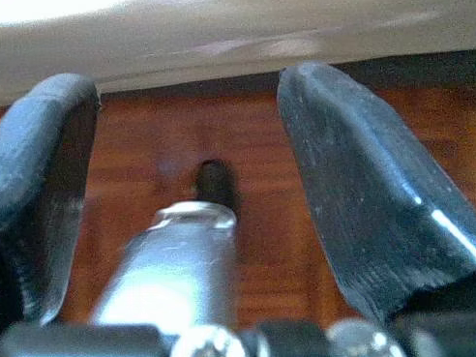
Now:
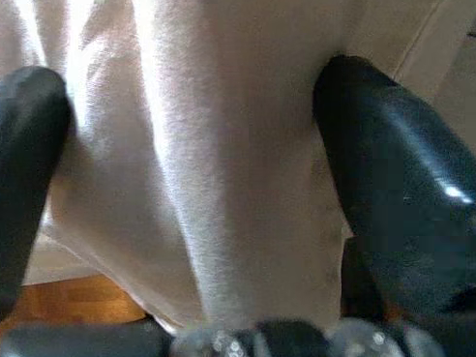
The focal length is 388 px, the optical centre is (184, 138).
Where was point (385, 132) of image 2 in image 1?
on the gripper
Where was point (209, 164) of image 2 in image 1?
out of view
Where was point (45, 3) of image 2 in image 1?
out of view
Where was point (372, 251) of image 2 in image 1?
on the gripper
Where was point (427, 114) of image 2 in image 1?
on the gripper
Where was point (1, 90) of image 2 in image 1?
moved
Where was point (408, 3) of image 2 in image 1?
out of view
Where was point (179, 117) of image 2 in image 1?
out of view
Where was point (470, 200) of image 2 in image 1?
on the gripper
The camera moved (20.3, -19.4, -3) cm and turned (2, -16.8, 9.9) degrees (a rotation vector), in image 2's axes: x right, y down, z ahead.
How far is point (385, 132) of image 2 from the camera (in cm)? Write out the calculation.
Match in image 1: it moves with the camera, so can't triangulate
Estimated depth ≈ 6.6 cm
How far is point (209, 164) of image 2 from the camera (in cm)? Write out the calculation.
Match in image 1: out of view, so can't triangulate
Estimated depth ≈ 7.0 cm
